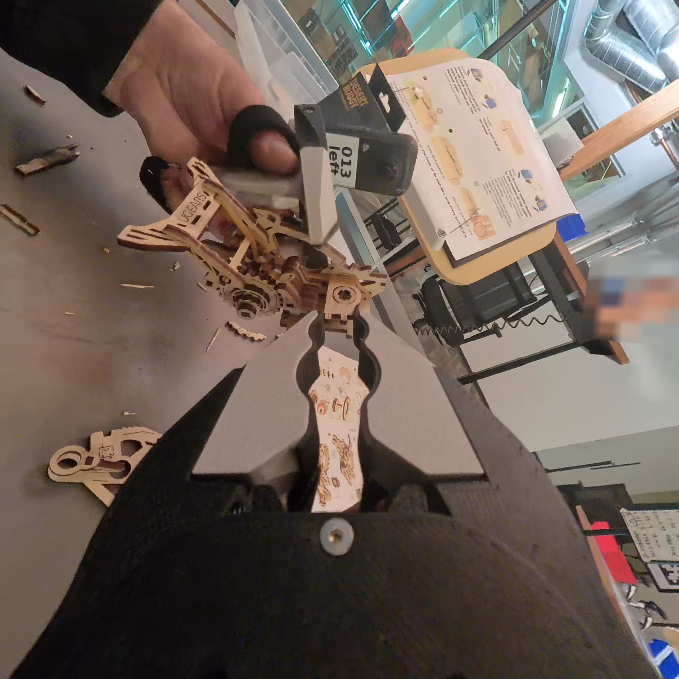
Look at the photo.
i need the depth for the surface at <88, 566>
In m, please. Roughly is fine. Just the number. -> 0.05
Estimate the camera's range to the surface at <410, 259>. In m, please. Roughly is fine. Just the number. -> 2.60
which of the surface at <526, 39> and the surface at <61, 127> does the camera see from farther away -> surface at <526, 39>
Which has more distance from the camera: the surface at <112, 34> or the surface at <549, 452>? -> surface at <549, 452>
